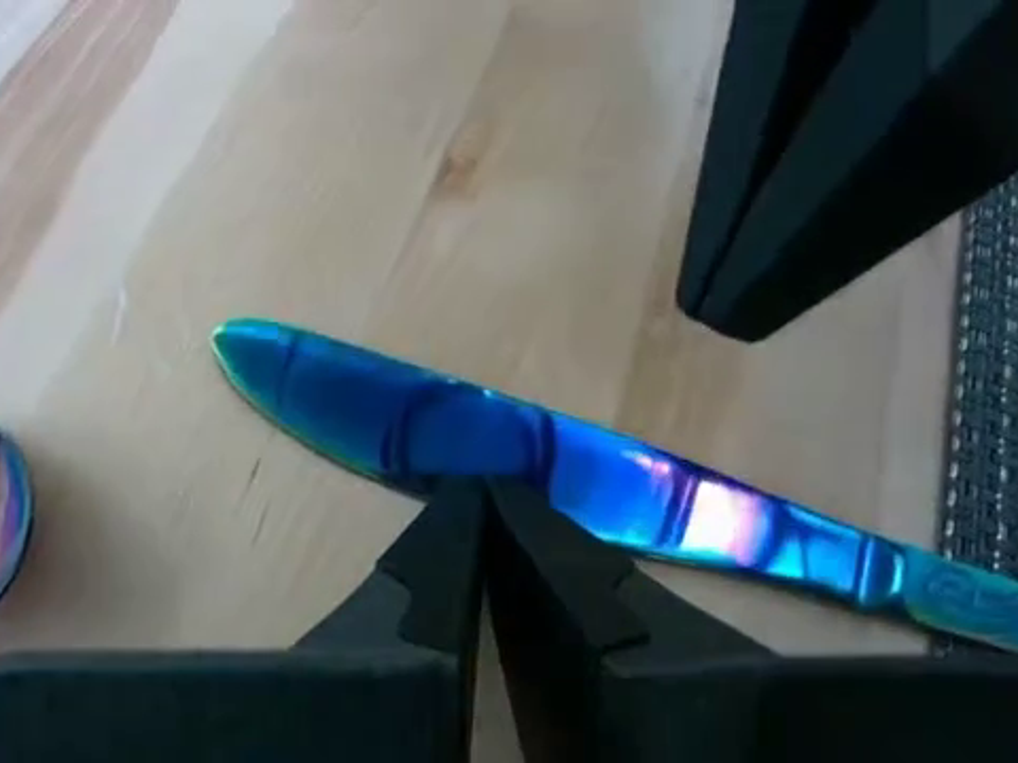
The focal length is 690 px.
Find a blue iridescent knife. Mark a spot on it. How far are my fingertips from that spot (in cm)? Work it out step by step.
Where the fingertips would meet: pixel (483, 507), depth: about 11.0 cm
Blue iridescent knife: pixel (416, 427), depth: about 10.5 cm
Ahead = object depth - fingertip depth = 10.5 - 11.0 = -0.5 cm
Right of the fingertips: about -1.1 cm
Down from the fingertips: about -1.3 cm
Total distance = sqrt(ahead^2 + right^2 + down^2) = sqrt((-0.5)^2 + (-1.1)^2 + (-1.3)^2) = 1.8 cm
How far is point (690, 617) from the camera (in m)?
0.063
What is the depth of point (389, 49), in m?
0.145
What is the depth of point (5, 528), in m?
0.096
